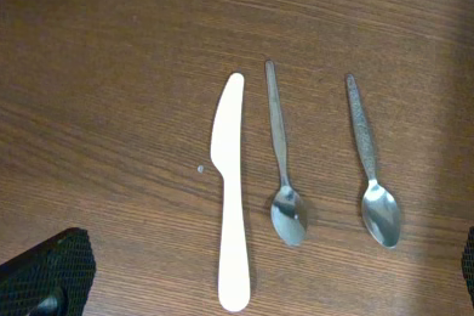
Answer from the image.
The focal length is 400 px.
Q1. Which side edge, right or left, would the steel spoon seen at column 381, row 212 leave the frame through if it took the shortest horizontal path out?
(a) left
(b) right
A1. b

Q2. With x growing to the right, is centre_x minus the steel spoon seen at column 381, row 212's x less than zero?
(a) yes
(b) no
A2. a

